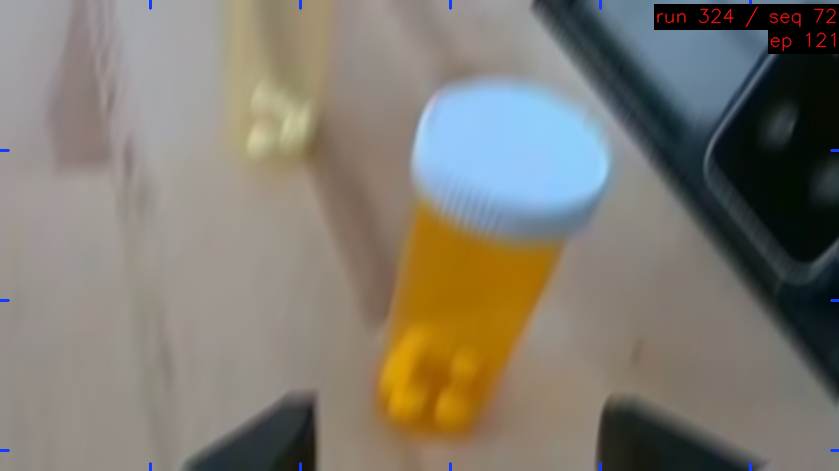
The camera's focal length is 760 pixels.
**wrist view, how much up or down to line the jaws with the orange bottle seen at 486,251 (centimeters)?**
Up by 3 centimeters.

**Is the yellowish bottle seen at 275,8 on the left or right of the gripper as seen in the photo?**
Left.

